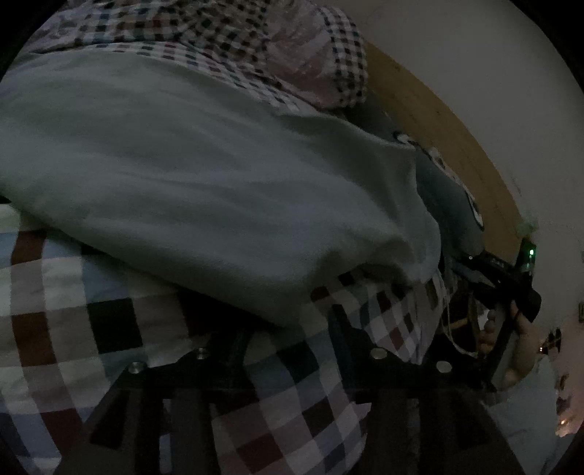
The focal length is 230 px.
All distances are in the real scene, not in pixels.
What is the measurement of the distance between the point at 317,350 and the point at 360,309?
0.075m

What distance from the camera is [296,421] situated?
0.378 ft

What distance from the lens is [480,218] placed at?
485mm

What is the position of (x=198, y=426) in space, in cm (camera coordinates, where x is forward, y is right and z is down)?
(4.6, -2.5, 4.9)

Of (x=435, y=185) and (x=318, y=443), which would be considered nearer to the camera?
(x=318, y=443)

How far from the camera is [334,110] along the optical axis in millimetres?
632

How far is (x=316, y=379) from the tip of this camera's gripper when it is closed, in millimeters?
56

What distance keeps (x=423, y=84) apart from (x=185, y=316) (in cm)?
123.7

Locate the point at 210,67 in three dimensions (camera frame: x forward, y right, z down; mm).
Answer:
(306, -150, -360)

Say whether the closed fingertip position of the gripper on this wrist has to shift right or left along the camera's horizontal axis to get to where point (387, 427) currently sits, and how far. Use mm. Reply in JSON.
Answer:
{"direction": "right", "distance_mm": 27}

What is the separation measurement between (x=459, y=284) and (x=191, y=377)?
0.747 metres

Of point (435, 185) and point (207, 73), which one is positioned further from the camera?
point (435, 185)

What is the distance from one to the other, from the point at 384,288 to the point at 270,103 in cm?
37.8

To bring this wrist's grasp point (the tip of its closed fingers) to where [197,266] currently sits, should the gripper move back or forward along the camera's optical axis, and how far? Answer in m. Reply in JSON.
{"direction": "back", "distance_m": 0.030}

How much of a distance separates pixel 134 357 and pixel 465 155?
1.082 metres

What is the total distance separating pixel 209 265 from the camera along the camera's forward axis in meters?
0.103

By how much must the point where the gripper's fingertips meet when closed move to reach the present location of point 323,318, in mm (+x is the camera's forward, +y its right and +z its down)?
(37, 27, 16)

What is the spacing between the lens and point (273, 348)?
12.9 centimetres

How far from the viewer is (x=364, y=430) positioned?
142 mm

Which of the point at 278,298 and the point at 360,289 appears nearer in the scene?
the point at 278,298

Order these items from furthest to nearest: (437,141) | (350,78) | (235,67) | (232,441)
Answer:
1. (437,141)
2. (350,78)
3. (235,67)
4. (232,441)

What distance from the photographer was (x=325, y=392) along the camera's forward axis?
0.452 ft

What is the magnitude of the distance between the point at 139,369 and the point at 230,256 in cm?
6.9

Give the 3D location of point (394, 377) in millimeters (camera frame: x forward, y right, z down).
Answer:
(62, 36, 42)

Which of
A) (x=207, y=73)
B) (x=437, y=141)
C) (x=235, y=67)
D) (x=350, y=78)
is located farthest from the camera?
(x=437, y=141)

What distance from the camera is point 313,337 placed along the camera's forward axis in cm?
15.2

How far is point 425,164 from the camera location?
569 mm
